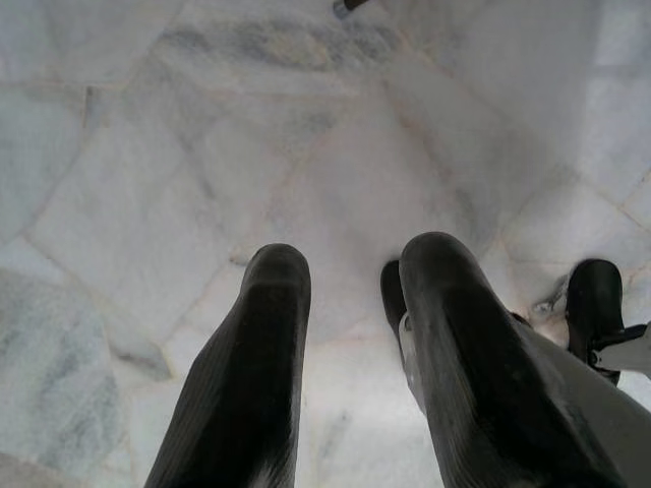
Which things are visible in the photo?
Gripper fingers, stone floor, dark and grey parts at right.
From the camera, how far is the spot at pixel (421, 108) in millimeters? Reply in plain English.
Somewhere near 636mm.
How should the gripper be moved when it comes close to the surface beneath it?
Slowly, without scraping the surface.
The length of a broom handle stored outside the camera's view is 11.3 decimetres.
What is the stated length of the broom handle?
The stated length of the broom handle is 11.3 decimetres.
In this picture, how far from the camera is the floor at pixel (154, 153) in millimeters? Reply in plain English.
The floor at pixel (154, 153) sits about 685mm away.
Depth reading at the spot at pixel (617, 154) in millimeters? Reply in plain English.
About 609mm from the camera.
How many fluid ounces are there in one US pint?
There are 16 US fluid ounces in one US pint.
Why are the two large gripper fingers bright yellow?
They are black, not bright yellow.
